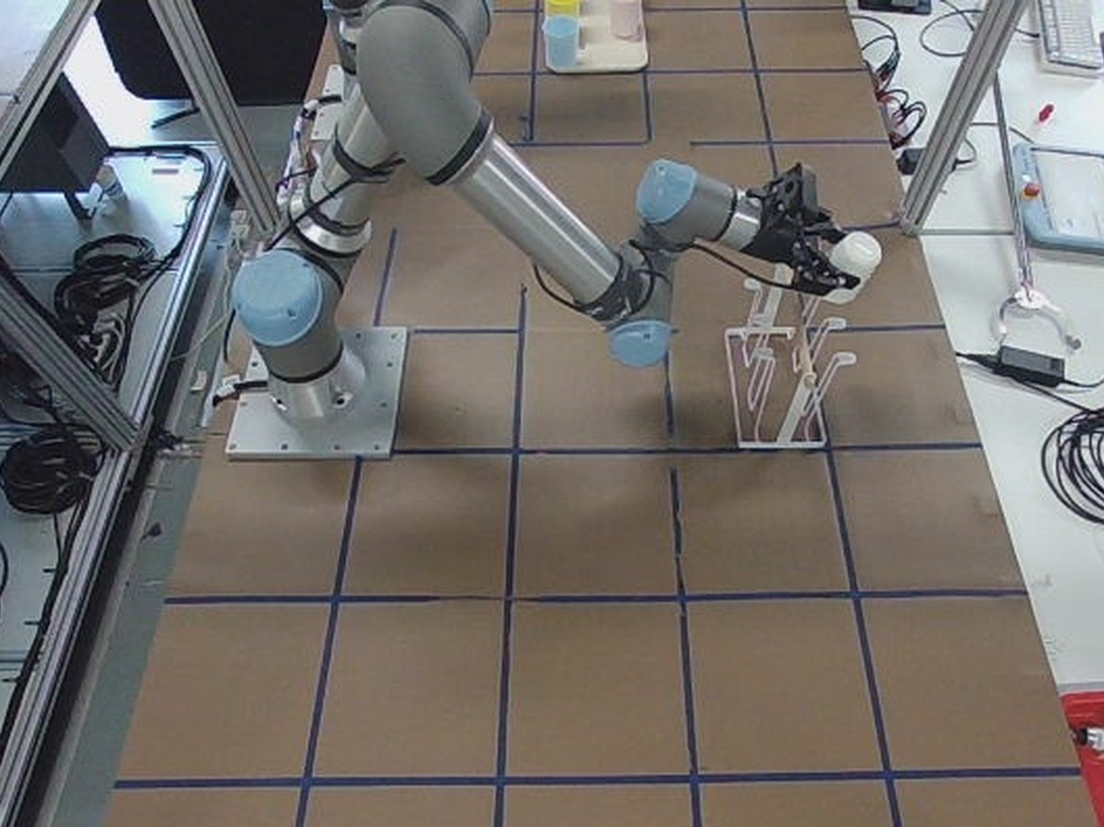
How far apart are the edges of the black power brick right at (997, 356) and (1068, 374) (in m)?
0.118
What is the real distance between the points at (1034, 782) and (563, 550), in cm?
65.8
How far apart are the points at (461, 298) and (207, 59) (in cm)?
50.0
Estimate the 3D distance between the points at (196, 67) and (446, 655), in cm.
92.8
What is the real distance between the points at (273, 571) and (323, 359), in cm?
31.1
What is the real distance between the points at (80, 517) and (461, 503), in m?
1.272
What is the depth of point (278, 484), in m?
1.154
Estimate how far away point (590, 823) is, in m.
0.918
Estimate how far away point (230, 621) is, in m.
1.051
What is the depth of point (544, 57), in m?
1.668
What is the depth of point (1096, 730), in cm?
101.1
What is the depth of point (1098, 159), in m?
1.573
